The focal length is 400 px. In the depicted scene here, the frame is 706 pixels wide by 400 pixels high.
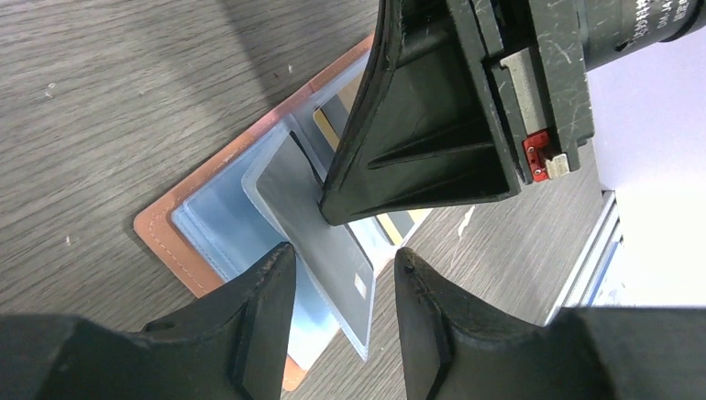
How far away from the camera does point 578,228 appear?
0.435 metres

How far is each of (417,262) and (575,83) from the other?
66 millimetres

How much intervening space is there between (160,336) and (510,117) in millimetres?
108

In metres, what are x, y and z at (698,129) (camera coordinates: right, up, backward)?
(0.367, 0.075, -0.421)

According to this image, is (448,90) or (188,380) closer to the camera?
(188,380)

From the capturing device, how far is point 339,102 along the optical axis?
7.81 inches

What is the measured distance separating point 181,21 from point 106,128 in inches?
1.98

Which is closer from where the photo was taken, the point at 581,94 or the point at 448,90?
the point at 581,94

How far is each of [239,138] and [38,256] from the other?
7.9cm

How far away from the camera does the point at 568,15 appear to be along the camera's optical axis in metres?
0.097

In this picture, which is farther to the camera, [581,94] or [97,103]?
[97,103]

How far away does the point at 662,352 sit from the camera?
0.032 meters

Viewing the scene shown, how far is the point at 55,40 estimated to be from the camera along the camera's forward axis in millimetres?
124

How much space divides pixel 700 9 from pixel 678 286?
0.572 metres

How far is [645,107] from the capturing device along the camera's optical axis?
0.437m

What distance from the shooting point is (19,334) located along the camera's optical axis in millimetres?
33

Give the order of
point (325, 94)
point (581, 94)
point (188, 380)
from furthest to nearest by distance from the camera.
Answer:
1. point (325, 94)
2. point (581, 94)
3. point (188, 380)

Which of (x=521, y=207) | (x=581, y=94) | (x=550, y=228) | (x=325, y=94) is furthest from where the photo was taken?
(x=550, y=228)

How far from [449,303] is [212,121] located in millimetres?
118

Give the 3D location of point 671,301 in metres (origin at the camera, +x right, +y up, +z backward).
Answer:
(0.443, -0.141, -0.546)

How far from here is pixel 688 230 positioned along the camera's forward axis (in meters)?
0.490

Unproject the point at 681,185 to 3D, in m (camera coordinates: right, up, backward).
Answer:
(0.388, 0.017, -0.466)

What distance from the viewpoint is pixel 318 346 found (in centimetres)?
18.8
